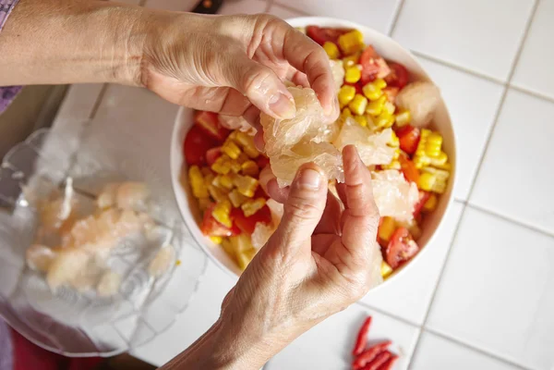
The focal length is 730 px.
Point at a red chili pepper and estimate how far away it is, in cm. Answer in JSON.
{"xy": [362, 338], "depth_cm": 57.6}
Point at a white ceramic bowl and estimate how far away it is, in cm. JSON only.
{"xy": [387, 53], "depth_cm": 57.6}
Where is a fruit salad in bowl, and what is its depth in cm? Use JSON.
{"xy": [365, 123], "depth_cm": 56.7}
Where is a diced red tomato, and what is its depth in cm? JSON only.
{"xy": [325, 33], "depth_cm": 57.7}
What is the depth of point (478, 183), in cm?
59.0
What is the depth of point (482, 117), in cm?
59.8
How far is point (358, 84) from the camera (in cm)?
58.1
